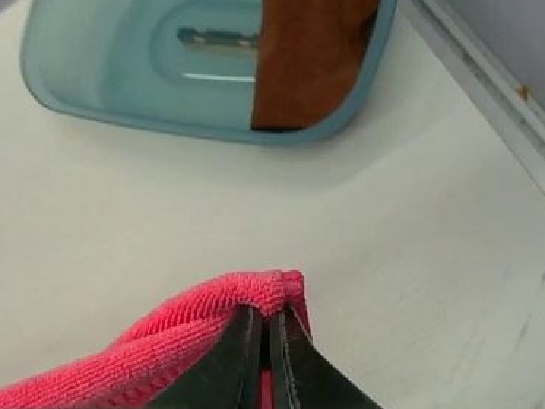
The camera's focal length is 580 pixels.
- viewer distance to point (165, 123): 53.7cm
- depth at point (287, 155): 54.8cm
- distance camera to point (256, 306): 14.5cm
